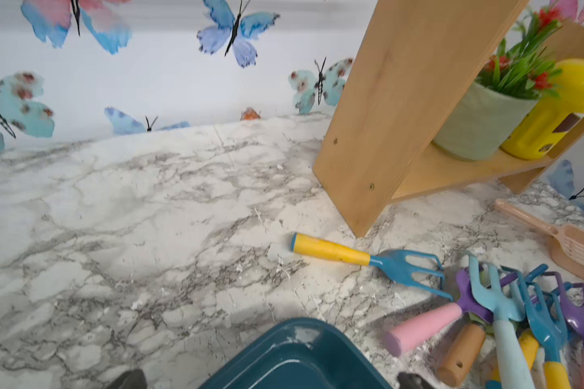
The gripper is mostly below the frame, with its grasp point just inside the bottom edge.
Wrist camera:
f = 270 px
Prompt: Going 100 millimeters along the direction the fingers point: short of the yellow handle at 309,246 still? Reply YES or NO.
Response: YES

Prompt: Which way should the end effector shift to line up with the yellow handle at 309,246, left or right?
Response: right

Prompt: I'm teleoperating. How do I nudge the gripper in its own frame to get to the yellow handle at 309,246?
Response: right: 53 millimeters / down: 85 millimeters / forward: 241 millimeters

